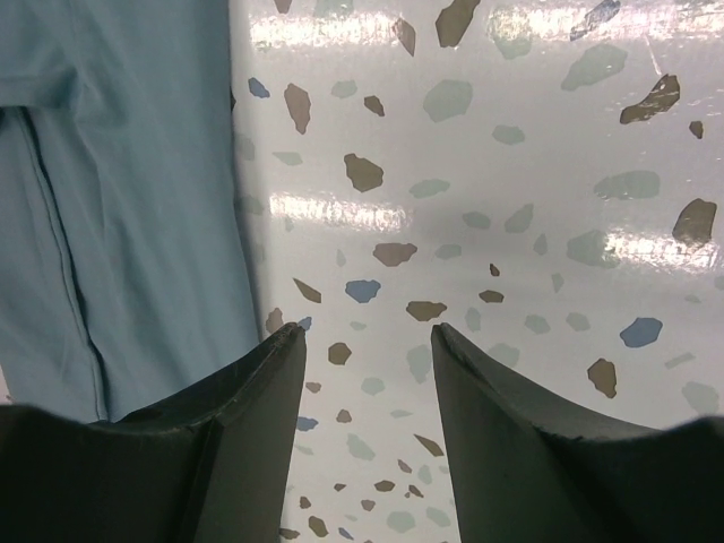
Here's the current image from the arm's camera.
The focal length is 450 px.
Input: Say which is more distant from the camera: point <698, 69> or point <329, 114>.
Output: Point <329, 114>
Input: How much farther away does point <17, 82> sit than point <480, 425>?
Output: About 6.2 in
Input: Find the depth of point <287, 172>.
Output: About 8.2 in
Input: i need the depth for point <188, 50>
Output: About 7.9 in
Input: Need depth of point <342, 239> from the camera.
Output: About 8.3 in
Input: From point <17, 82>, how far is point <329, 114>?
Output: About 7.4 in
